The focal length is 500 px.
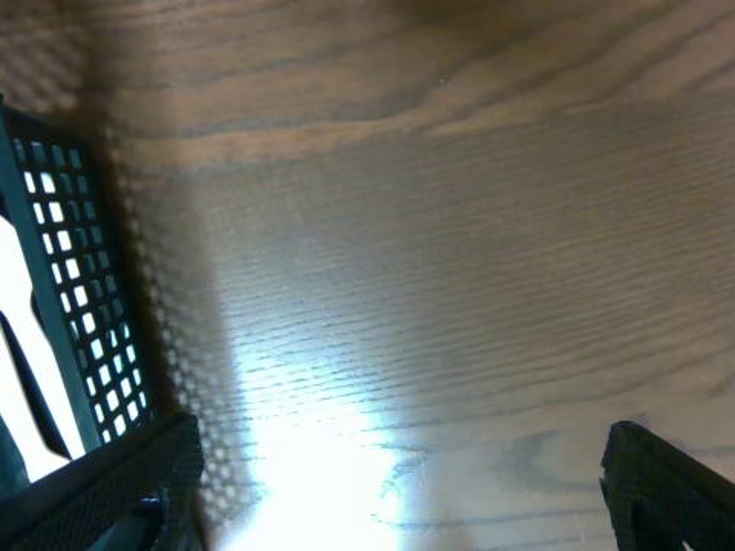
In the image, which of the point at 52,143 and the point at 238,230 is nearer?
the point at 52,143

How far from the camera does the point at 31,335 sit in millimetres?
263

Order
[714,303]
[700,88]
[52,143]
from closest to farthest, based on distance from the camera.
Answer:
[52,143]
[700,88]
[714,303]

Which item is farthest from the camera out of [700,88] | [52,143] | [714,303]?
[714,303]

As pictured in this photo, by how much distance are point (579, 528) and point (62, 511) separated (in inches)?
12.64

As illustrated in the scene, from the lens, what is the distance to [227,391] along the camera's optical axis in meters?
0.285

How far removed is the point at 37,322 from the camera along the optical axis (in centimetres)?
26.1

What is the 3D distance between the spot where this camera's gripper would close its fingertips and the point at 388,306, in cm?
18.3

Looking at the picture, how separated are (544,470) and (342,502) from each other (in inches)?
4.86

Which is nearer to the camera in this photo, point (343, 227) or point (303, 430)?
point (343, 227)

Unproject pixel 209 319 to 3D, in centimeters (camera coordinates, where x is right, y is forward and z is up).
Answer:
(-8.6, 27.8, -2.4)

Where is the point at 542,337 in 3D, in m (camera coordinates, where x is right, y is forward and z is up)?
(0.101, 0.280, -0.036)

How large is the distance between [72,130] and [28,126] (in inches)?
2.40

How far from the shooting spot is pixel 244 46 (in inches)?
9.97

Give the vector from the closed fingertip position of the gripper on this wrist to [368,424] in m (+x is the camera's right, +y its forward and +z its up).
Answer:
(-0.005, 0.194, -0.052)

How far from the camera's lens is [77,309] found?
0.697ft

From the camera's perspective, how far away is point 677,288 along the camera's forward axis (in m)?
0.275

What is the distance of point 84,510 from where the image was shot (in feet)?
0.217

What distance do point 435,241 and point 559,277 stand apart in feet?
0.243

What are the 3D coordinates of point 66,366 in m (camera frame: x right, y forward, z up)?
(-0.113, 0.194, -0.034)

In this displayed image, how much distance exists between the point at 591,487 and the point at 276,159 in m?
0.269

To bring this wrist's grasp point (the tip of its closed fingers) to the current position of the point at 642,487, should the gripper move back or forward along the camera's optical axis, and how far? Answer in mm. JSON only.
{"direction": "back", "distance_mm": 17}

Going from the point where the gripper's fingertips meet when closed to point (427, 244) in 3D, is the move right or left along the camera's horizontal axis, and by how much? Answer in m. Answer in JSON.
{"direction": "right", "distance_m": 0.028}

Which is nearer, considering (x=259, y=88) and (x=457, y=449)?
(x=259, y=88)

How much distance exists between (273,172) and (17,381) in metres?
0.173

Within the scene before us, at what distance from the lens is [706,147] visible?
0.262 m

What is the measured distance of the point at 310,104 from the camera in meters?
0.258
